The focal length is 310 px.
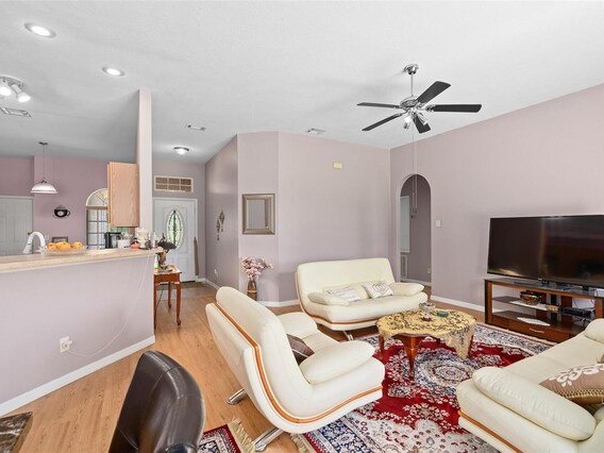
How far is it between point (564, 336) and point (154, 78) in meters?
5.16

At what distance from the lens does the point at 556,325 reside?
3.37 metres

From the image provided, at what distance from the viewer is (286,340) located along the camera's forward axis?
1721 millimetres

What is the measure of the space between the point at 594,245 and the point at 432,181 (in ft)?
8.45

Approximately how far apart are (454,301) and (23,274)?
5.35m

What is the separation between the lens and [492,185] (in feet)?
14.8

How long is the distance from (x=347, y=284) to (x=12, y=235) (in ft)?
24.8

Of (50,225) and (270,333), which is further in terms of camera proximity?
(50,225)

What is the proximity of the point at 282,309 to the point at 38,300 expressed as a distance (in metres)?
3.16

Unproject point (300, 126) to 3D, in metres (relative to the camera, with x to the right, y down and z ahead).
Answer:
(-0.02, -1.60, 5.00)

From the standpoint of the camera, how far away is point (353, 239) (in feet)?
19.7

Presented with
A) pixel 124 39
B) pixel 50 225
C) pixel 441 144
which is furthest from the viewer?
pixel 50 225

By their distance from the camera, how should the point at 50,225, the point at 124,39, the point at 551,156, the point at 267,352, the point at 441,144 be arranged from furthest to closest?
1. the point at 50,225
2. the point at 441,144
3. the point at 551,156
4. the point at 124,39
5. the point at 267,352

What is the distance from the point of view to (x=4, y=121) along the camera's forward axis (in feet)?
16.4

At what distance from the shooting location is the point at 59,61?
3095 millimetres

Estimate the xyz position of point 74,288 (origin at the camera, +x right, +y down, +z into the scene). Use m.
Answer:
(-1.99, 0.55, 2.86)

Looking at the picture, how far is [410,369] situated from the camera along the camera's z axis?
2.65 metres

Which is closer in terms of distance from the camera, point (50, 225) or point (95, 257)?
point (95, 257)

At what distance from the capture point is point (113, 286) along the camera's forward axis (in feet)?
10.6

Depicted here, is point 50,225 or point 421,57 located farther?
point 50,225

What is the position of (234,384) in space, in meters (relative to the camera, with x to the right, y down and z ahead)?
(-0.56, 1.33, 2.67)

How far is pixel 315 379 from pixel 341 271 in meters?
2.58

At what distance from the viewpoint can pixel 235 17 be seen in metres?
2.42
